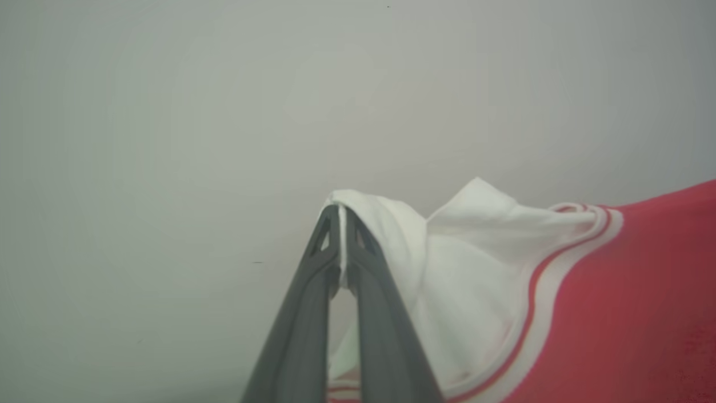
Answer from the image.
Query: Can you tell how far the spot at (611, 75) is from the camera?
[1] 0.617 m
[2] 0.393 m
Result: [2]
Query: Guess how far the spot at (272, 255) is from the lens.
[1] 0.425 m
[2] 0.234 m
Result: [1]
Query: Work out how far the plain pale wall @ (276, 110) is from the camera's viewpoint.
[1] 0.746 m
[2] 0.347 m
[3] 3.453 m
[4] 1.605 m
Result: [2]
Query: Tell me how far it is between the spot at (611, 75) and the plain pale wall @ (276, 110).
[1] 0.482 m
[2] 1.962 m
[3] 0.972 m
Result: [1]
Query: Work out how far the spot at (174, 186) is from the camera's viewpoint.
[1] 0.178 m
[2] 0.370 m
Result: [2]
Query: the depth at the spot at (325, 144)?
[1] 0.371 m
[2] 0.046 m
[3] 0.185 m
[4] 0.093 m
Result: [1]
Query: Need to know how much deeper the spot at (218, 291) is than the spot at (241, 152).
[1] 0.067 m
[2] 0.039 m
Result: [1]
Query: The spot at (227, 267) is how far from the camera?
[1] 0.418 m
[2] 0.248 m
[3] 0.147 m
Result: [1]
